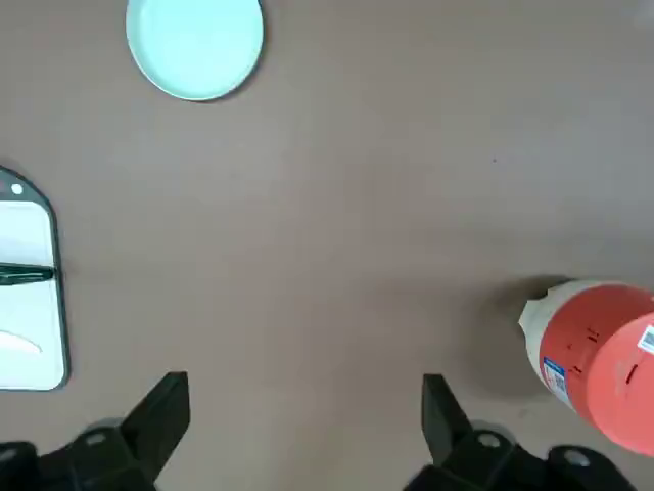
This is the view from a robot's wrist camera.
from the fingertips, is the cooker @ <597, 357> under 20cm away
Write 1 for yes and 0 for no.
0
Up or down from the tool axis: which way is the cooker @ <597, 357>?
down
